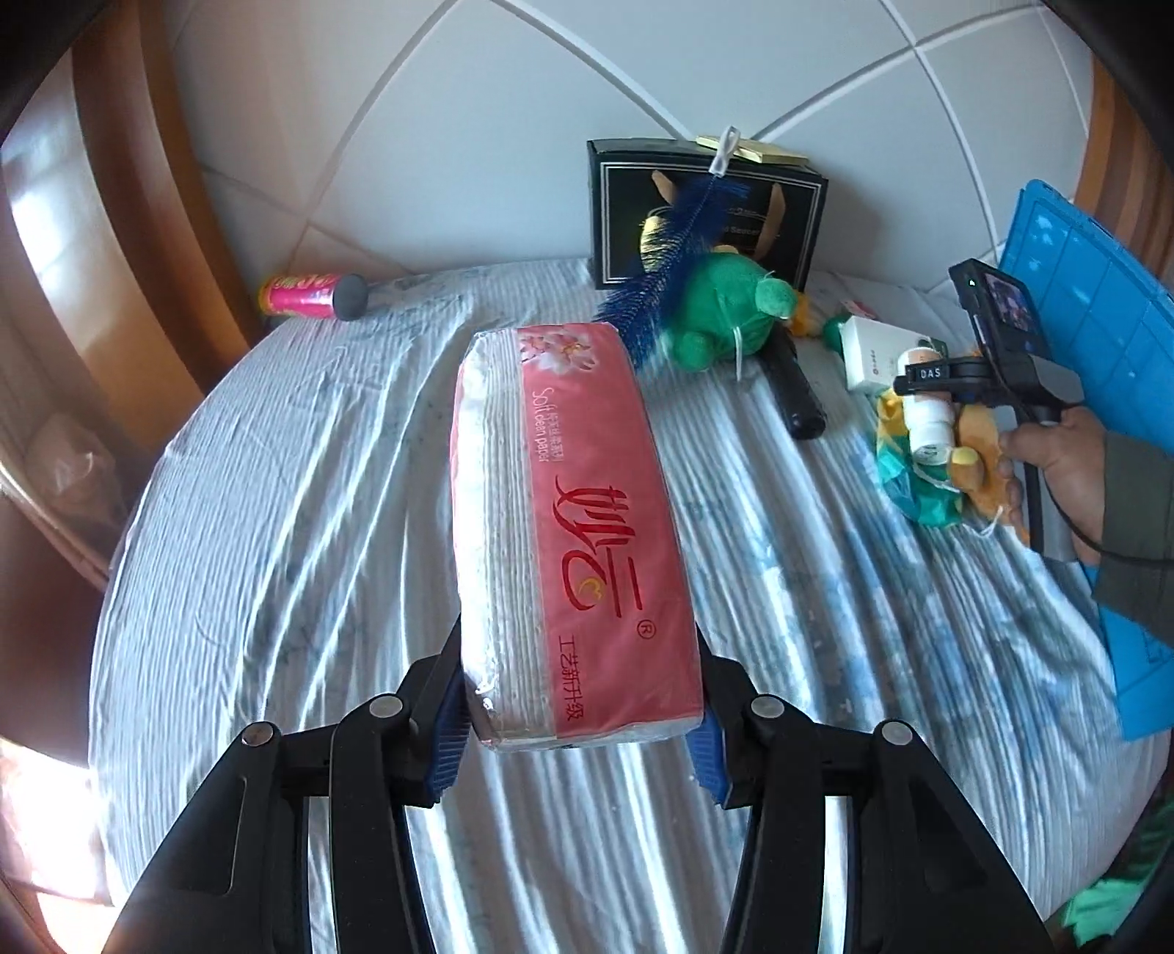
Q1. The pink tissue pack @ <577, 610> less wide than 0.11 m? Answer yes or no.
A1. yes

Q2. Estimate the camera's range to the pink tissue pack @ <577, 610>. Give it in metres. Leave out the unit.
A2. 0.088

